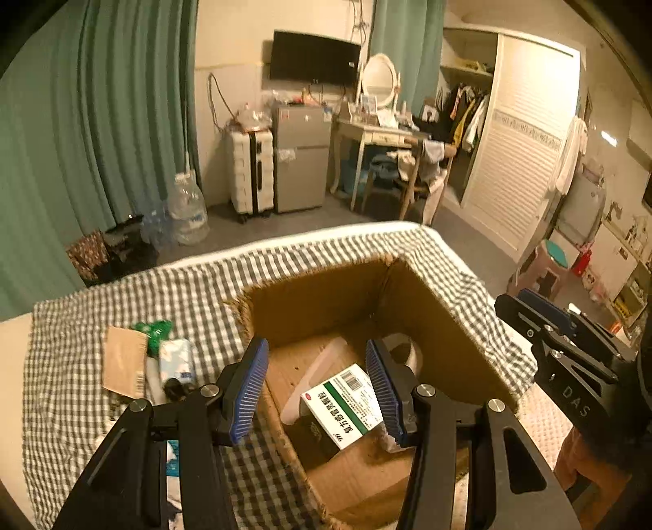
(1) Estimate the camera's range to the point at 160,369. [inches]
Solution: around 12.3in
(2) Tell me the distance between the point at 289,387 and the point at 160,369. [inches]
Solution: around 7.9in
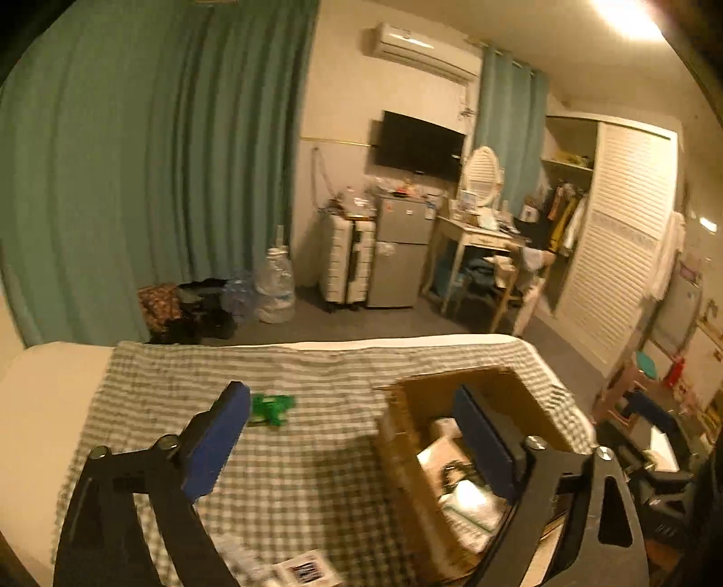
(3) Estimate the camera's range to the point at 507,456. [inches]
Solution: around 2.8in
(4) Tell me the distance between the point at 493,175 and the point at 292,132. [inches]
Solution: around 63.4in
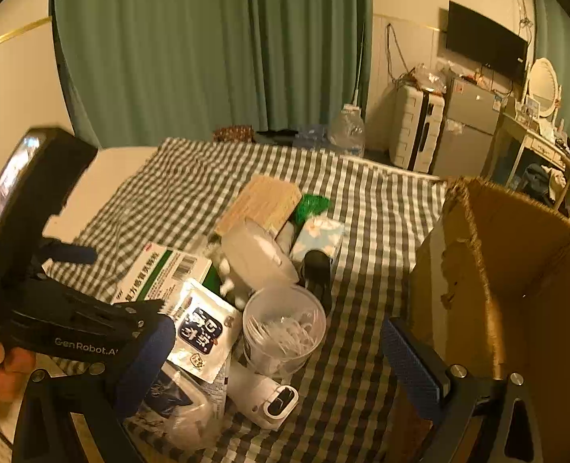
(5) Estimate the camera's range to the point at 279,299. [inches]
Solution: around 7.5in
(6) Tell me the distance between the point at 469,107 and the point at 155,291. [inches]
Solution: around 70.0in
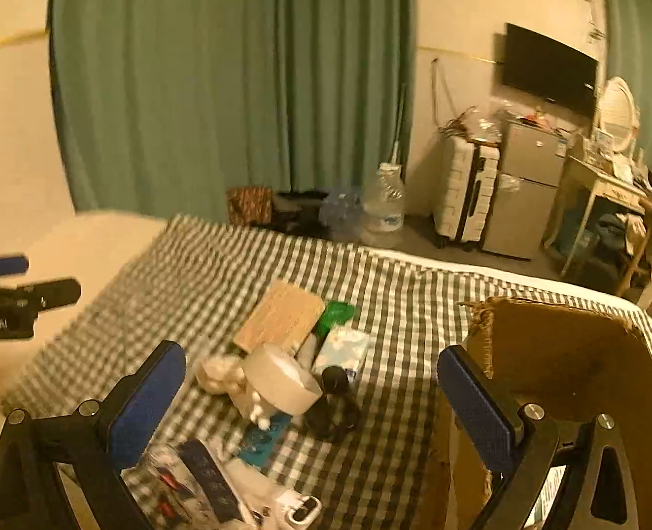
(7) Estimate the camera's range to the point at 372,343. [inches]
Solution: around 15.1in
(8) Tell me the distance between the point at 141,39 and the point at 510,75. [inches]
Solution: around 73.7in
